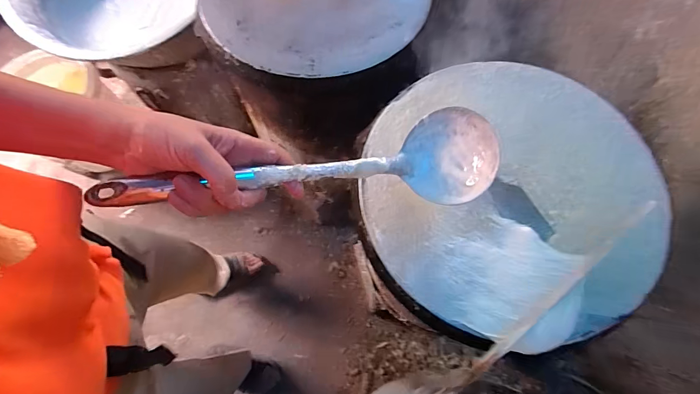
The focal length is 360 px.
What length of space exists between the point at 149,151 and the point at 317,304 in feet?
3.442

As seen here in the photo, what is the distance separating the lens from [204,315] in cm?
119.4

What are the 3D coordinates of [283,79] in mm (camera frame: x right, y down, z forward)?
(-99, -175, 531)

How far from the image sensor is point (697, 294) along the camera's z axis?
633 millimetres

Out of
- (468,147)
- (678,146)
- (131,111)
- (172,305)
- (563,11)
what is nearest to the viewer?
(131,111)

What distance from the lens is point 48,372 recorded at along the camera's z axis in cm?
21.9

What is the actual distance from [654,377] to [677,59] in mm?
648

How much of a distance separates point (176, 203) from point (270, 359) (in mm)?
1026

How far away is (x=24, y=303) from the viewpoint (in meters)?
0.215

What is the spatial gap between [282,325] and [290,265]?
20.2cm

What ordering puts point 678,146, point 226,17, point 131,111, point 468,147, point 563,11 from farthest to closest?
point 563,11, point 678,146, point 226,17, point 468,147, point 131,111

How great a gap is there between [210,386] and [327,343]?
50.0cm

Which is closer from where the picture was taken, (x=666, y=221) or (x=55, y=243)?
(x=55, y=243)

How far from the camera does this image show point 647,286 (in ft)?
1.324

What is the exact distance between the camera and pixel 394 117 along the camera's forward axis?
49.4cm

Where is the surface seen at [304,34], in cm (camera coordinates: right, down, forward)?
(-6.8, -24.5, 54.0)

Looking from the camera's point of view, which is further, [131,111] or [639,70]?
[639,70]

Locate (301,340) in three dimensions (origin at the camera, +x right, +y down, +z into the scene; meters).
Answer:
(-0.162, 0.474, 1.180)

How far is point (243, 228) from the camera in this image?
1.313 m

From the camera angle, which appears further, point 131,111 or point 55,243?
point 131,111

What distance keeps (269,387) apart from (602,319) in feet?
3.281

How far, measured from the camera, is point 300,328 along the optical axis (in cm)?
119.9

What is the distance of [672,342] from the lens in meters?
0.686
